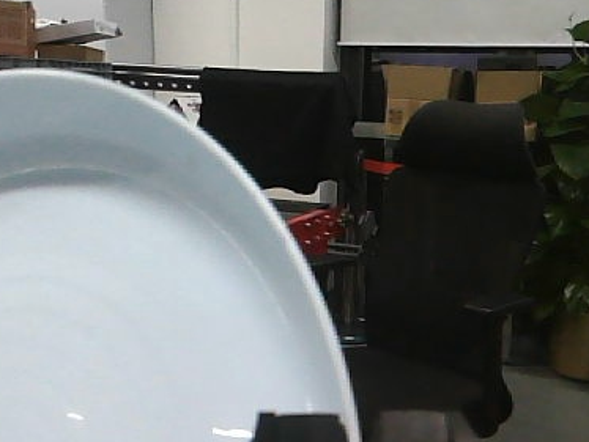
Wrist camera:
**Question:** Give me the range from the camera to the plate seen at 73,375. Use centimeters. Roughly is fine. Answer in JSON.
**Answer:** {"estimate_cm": 17}

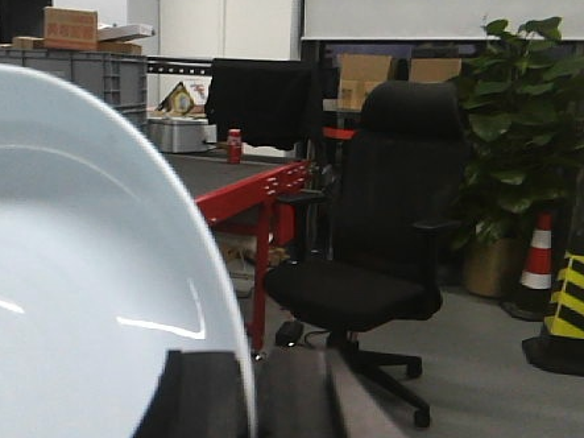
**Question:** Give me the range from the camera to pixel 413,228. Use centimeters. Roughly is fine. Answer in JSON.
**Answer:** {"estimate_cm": 211}

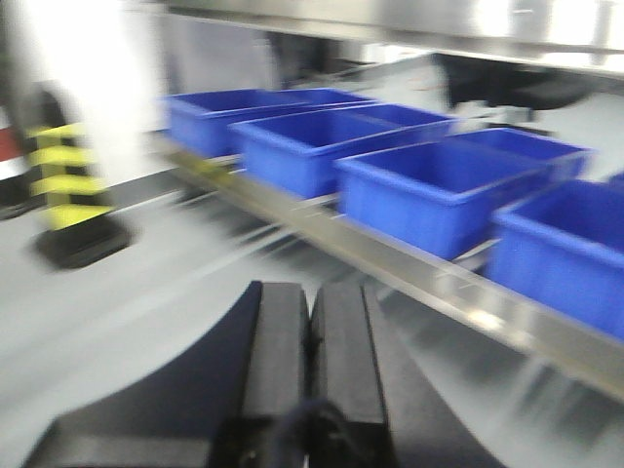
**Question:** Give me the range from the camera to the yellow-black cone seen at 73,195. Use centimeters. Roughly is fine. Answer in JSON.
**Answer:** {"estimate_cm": 204}

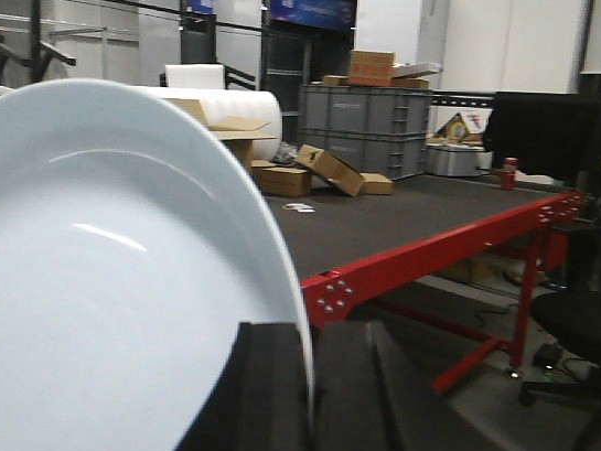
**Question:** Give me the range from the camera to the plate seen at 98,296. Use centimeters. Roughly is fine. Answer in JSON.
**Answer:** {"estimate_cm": 17}

